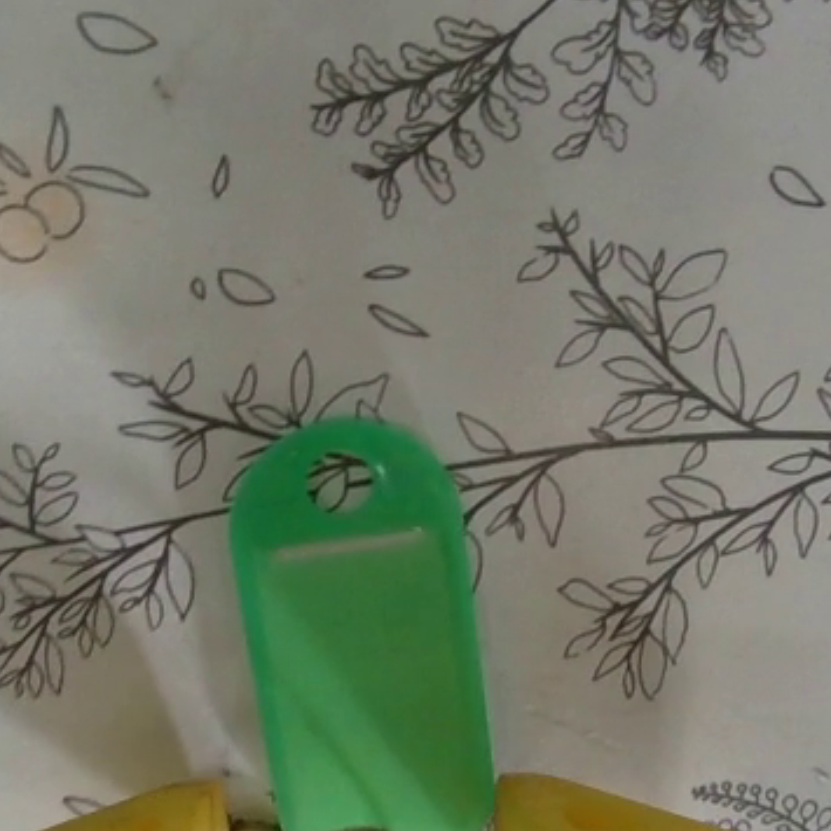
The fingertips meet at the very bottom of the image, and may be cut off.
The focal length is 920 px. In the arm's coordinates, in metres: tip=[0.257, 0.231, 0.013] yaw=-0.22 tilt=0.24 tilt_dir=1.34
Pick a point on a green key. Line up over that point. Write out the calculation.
Green key: at (356, 642)
Where the gripper would land: (362, 825)
Offset right in the image: about 0.001 m
Offset up in the image: about 0.021 m
Image right, in the arm's axes = (cos(yaw), sin(yaw)) = (cos(-0.22), sin(-0.22)) = (0.976, -0.218)
Image up, in the arm's axes = (-sin(yaw), cos(yaw)) = (0.218, 0.976)
Move = offset right * image right + offset up * image up = 0.001 * (0.976, -0.218) + 0.021 * (0.218, 0.976) = (0.006, 0.020) m
Target = tip + move = (0.257, 0.231) + (0.006, 0.020) = (0.263, 0.251) m
Length of the move = sqrt(0.006^2 + 0.020^2) = 0.021 m
Lined up before the move (within 0.02 m)? 0.021 >= 0.02, so no
